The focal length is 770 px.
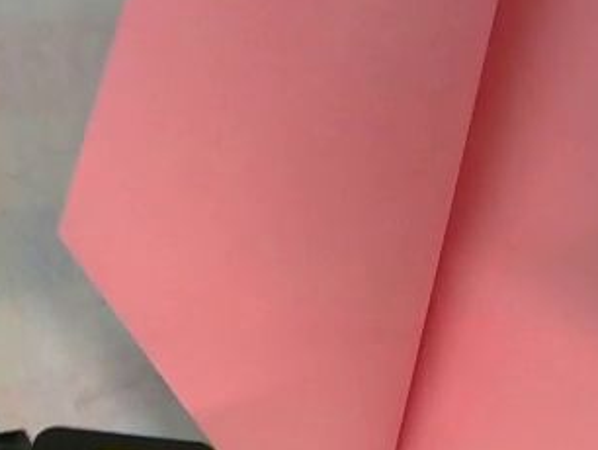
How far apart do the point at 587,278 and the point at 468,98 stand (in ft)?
0.111

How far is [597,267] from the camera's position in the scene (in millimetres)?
113

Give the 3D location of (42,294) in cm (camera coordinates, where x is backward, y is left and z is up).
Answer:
(-28.0, 9.4, -2.6)

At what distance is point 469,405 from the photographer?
0.441 feet

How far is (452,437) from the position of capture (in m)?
0.139

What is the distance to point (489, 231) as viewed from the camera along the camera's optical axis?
0.415 feet

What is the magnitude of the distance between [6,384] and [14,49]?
148 millimetres

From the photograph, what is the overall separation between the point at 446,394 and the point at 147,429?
0.126 meters

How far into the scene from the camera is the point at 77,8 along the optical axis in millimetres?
223

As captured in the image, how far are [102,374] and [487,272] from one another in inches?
6.42

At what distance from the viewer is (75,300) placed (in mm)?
259

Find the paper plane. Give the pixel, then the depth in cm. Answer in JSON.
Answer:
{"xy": [499, 161], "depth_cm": 12.3}

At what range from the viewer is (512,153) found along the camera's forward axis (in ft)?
0.398

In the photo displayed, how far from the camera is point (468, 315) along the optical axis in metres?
0.131

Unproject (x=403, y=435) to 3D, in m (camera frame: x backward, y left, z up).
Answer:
(-0.148, -0.021, -0.041)
